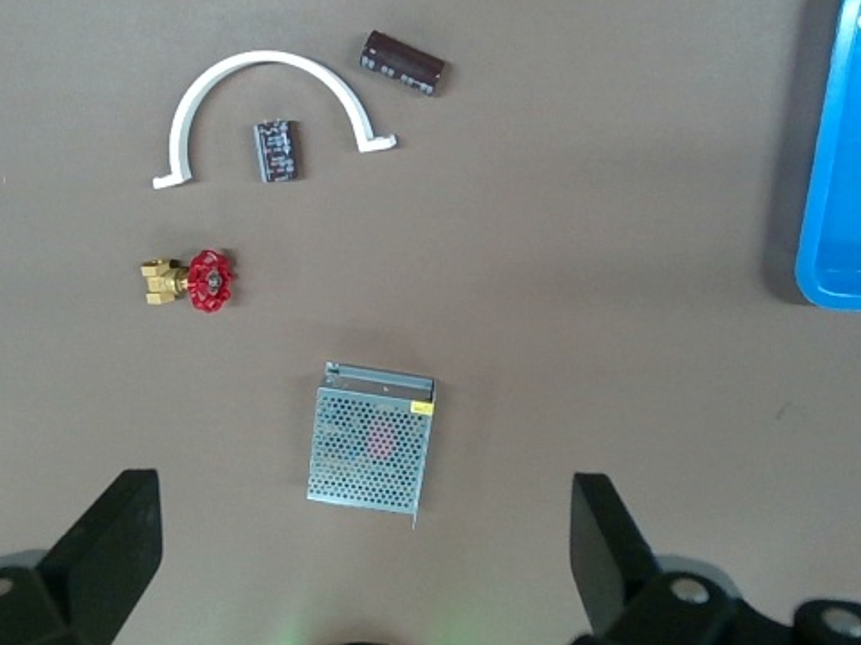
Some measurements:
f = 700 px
[INFO] the red valve sideways distance from gripper (millimeters; use signs: + is right): -164
[INFO] the capacitor distance from lens (millimeters): 533
[INFO] finger alignment to the capacitor (millimeters; use signs: + is right and down): [6, -172]
